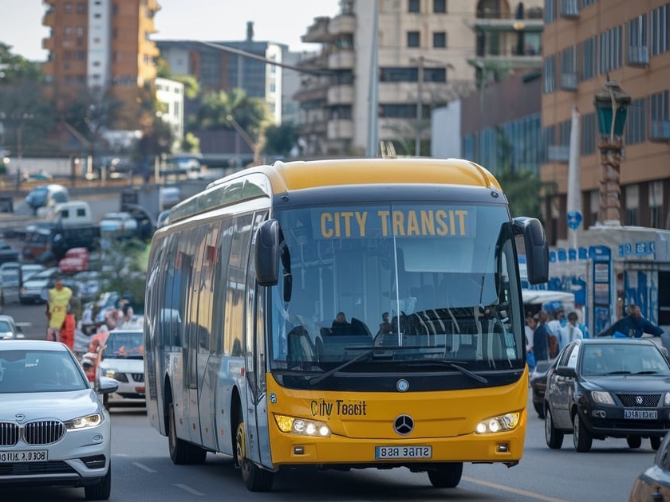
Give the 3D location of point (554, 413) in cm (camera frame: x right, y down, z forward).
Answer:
(304, 225, 2258)

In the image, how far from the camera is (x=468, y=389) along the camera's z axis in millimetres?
14140

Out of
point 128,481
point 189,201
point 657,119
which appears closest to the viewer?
point 128,481

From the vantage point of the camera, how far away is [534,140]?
78.9 metres

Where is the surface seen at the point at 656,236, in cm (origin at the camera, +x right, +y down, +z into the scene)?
(806, -37, 4096)

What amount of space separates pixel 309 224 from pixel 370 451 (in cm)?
213

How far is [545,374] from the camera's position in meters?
28.1

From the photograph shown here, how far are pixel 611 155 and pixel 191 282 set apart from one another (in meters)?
29.3

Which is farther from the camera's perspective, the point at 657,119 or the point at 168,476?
the point at 657,119

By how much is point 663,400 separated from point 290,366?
846 centimetres

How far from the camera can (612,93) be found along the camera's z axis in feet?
148

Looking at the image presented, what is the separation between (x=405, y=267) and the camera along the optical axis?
14328 millimetres

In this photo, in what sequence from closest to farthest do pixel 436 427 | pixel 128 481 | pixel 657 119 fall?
pixel 436 427 < pixel 128 481 < pixel 657 119

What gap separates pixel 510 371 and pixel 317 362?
5.59 ft

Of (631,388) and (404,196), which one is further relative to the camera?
(631,388)

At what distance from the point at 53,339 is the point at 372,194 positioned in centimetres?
2524

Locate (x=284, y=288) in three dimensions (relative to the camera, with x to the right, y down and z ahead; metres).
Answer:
(-0.45, 0.33, 14.34)

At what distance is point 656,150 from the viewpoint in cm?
5700

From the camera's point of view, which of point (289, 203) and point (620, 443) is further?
point (620, 443)

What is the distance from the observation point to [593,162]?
6595 centimetres

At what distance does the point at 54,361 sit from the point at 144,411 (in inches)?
676

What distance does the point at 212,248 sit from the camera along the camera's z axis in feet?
58.1

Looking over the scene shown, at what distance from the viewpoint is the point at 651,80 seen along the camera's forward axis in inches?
2258
